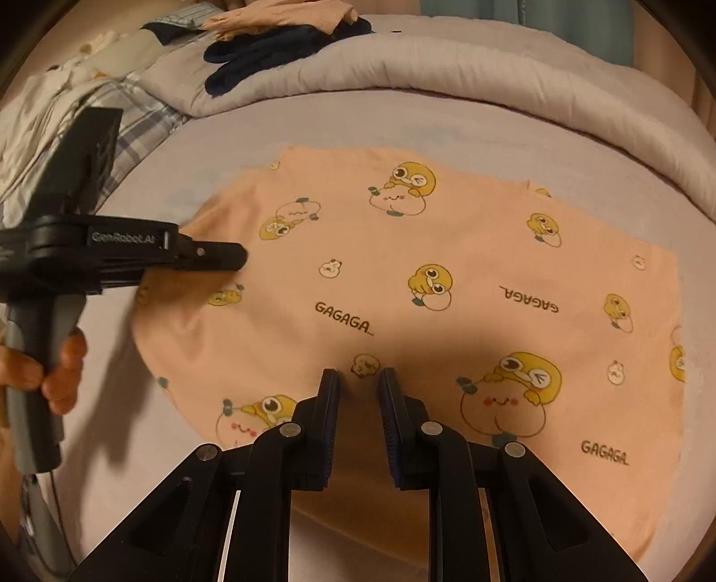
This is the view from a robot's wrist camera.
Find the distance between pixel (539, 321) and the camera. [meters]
The distance from the camera to pixel (539, 321) is 0.126 m.
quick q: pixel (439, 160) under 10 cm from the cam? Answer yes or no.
No
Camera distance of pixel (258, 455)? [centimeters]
Relative to the camera, pixel (258, 455) sits at a depth of 6.6 cm.
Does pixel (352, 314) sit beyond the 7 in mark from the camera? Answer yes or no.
No
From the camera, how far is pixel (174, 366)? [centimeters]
Pixel (174, 366) lies at roughly 14.5 cm from the camera.
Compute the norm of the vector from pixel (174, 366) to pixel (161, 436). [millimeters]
The distance of pixel (174, 366) from pixel (161, 436) is about 47 mm.
